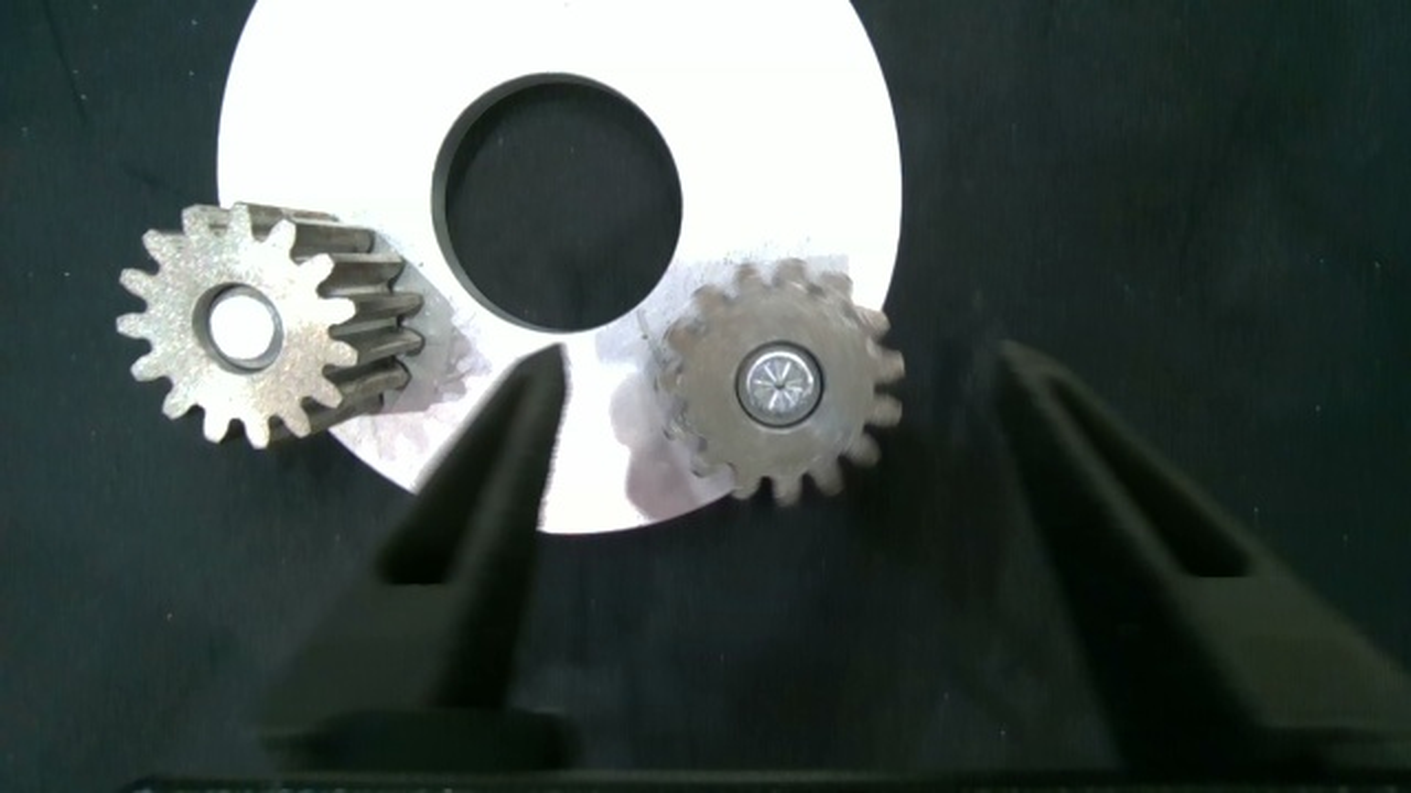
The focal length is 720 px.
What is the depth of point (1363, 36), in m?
0.140
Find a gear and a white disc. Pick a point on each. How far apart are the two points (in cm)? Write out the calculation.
Gear: pixel (777, 371), depth: about 12.1 cm
White disc: pixel (746, 73), depth: about 13.8 cm
Offset across the image: about 5.8 cm
Depth offset = 13.8 - 12.1 = 1.7 cm
Total distance = sqrt(offset across the image^2 + depth offset^2) = sqrt(5.8^2 + 1.7^2) = 6.0 cm
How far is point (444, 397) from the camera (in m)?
0.149
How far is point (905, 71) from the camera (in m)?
0.143
